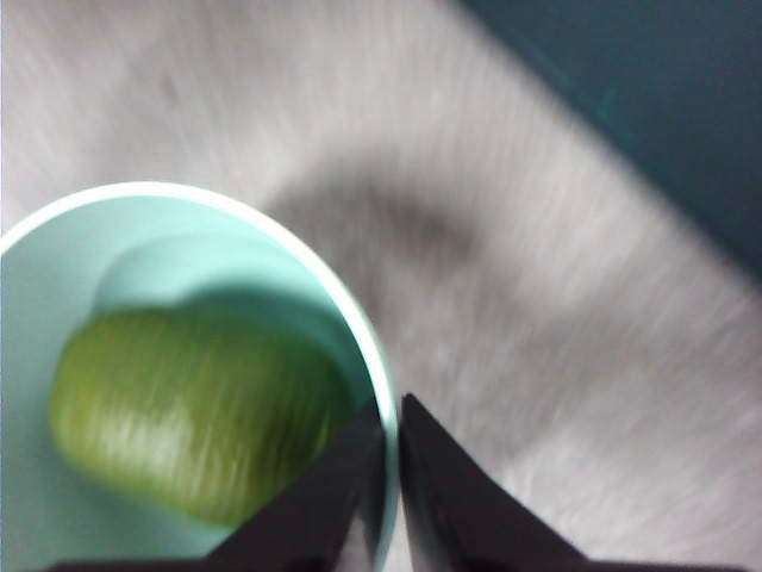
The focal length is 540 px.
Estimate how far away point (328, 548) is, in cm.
6.8
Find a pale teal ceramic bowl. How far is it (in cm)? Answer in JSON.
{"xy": [110, 247], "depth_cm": 13.3}
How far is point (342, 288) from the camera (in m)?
0.106
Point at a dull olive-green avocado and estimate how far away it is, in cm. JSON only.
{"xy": [194, 411], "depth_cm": 11.7}
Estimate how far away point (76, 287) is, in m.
0.138
